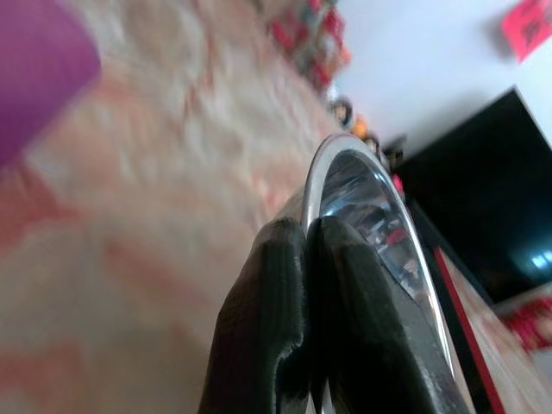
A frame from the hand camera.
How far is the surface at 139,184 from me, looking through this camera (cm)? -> Approximately 22.4 centimeters.
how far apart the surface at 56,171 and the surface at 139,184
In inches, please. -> Approximately 2.0 inches.
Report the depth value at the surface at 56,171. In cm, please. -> Approximately 18.1 centimeters.
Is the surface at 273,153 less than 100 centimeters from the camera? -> Yes.
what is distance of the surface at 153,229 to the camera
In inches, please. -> Approximately 8.3 inches.
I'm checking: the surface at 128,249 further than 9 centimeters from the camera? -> Yes.
